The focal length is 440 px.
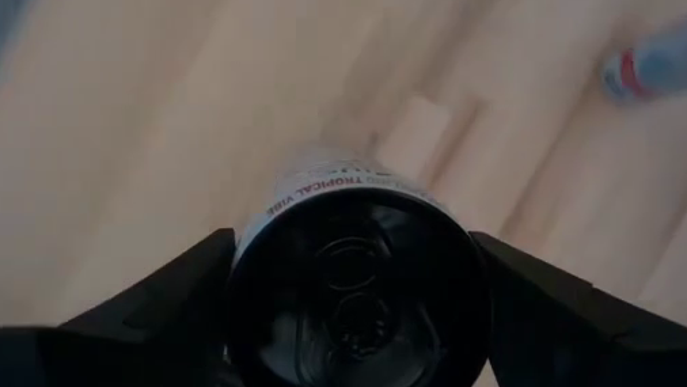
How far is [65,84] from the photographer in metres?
0.28

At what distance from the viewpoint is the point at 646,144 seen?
0.42 m

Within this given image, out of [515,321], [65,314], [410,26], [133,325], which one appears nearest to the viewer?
[133,325]

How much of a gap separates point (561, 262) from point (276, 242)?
39.9 centimetres

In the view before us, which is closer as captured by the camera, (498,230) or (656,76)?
(656,76)

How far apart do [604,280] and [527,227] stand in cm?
8.8

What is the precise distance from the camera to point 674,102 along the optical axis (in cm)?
42.2

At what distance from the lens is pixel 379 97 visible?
1.357ft

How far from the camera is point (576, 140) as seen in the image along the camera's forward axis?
0.42m

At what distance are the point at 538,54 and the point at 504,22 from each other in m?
0.04

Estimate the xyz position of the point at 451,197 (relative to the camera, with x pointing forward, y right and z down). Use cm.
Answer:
(41.7, 10.0, 0.3)

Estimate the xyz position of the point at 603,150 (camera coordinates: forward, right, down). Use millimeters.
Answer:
(421, 242, -41)

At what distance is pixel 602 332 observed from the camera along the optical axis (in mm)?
64

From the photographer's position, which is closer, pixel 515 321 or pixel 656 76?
pixel 515 321

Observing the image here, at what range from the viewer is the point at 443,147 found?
0.42m

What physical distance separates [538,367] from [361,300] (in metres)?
0.04

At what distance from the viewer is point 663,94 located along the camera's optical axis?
0.36 metres
